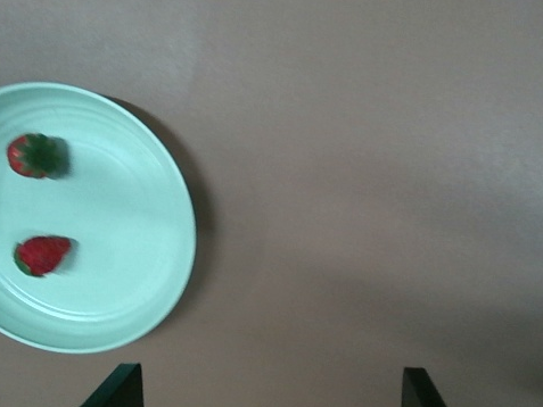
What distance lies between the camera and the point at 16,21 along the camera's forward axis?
325mm

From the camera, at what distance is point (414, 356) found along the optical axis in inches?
13.50

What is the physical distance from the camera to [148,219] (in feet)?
1.097

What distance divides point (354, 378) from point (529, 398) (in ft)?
0.482

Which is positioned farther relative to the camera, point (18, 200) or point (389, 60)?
point (18, 200)

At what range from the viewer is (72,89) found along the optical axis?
302 mm

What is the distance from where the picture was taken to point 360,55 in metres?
0.307

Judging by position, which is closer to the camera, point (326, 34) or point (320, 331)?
point (326, 34)

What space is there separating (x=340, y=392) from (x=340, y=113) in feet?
0.737

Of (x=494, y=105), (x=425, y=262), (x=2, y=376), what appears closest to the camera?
(x=494, y=105)

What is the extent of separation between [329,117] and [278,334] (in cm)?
17.4

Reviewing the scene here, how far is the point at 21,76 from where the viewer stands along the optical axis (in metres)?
0.332

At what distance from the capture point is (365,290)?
0.337 m

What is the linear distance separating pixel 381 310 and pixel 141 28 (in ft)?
0.891

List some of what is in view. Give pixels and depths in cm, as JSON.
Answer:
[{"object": "plate", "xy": [155, 277], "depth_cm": 33.8}]

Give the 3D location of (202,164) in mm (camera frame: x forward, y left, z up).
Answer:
(330, 50, 28)

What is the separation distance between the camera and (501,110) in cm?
30.4

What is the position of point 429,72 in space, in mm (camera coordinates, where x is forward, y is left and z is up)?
(304, -110, 91)
